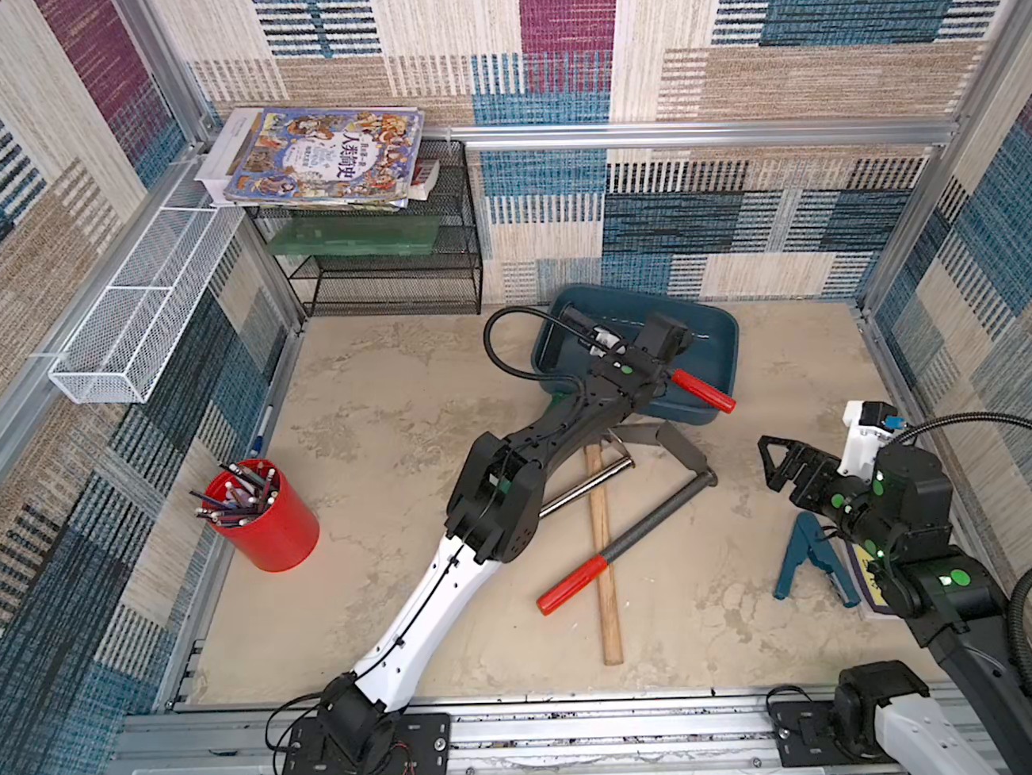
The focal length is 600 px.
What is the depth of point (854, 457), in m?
0.678
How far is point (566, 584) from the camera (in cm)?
83.7
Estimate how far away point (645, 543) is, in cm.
91.0
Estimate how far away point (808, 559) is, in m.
0.896
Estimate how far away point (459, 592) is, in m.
0.665
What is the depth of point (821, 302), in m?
1.276
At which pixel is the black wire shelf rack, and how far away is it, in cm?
(437, 283), 121.6 cm
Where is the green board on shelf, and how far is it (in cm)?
(303, 234), 101.2 cm
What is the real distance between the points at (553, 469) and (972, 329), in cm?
75.3
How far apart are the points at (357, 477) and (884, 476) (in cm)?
79.8
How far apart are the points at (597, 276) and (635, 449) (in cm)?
38.6
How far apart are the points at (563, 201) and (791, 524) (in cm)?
66.5
